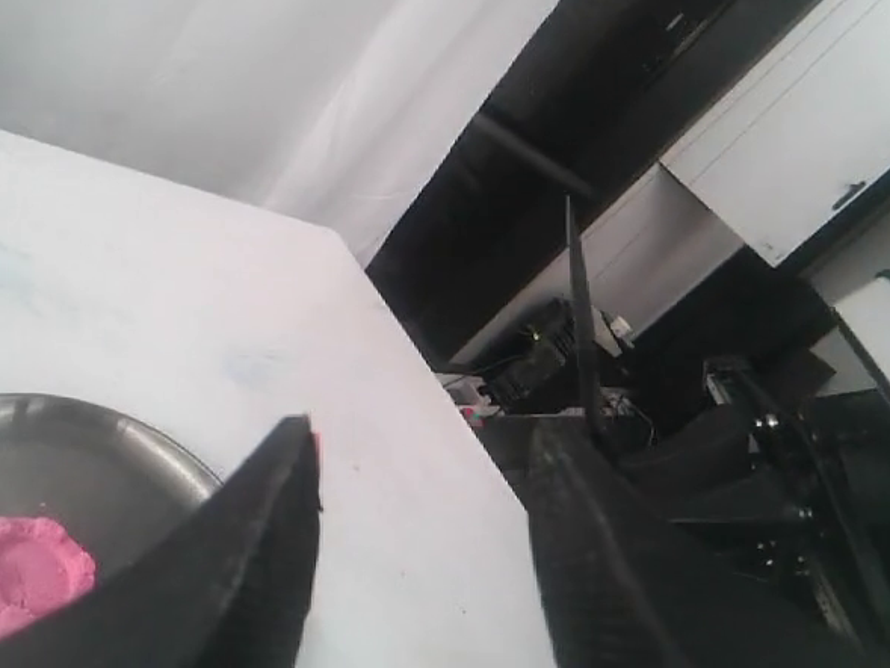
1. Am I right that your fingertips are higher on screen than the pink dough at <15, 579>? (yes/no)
yes
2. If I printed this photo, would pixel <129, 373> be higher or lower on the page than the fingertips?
higher
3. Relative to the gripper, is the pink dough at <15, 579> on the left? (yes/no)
yes
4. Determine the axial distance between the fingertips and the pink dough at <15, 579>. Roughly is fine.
around 0.18 m
